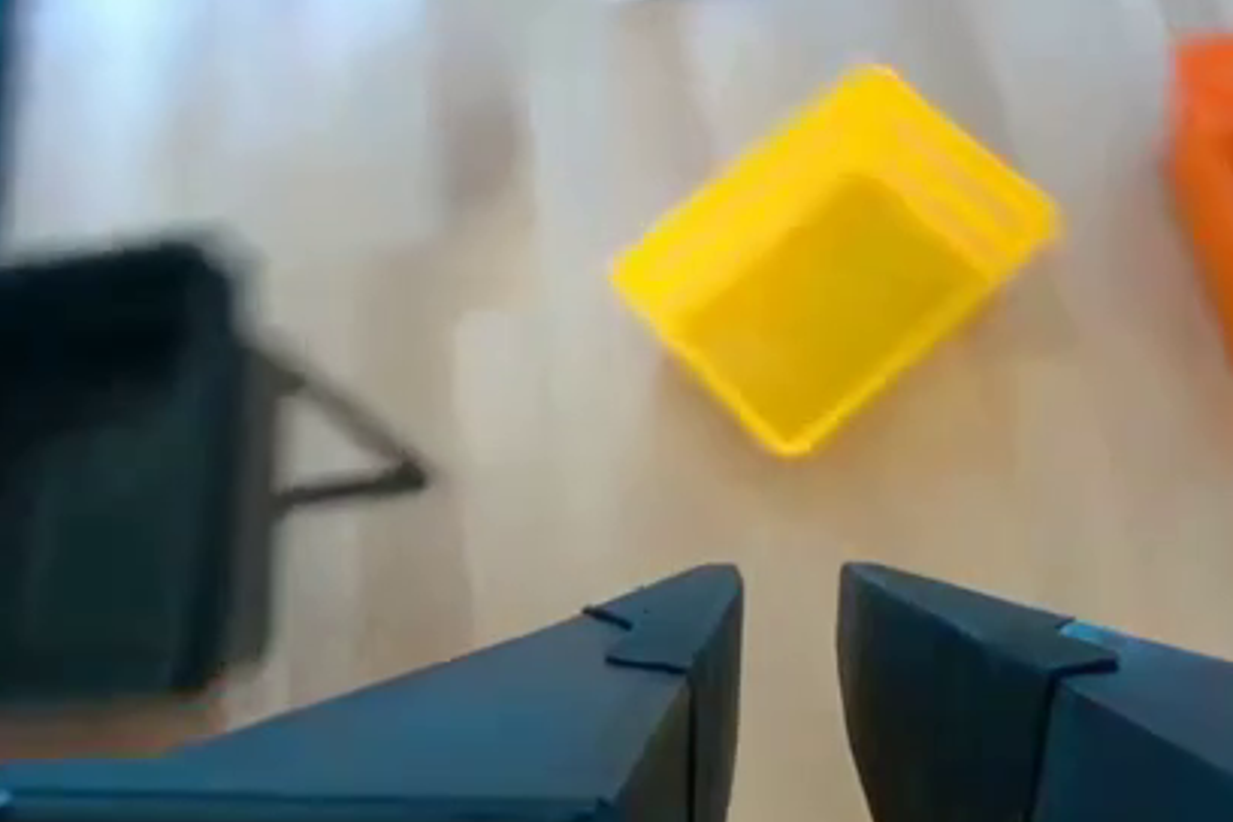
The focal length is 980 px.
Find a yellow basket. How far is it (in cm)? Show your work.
Position in the image: (829, 255)
Endpoints: (751, 152), (925, 349)
Apparent size = √((925 - 751)² + (349 - 152)²) = 263 px
True size ≈ 12.1 cm
Distance = focal length × true size / apparent size = 980 × 12.1 / 263 = 45.1 cm
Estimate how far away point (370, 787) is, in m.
0.041
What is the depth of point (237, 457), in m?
0.260
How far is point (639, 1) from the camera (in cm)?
55.6
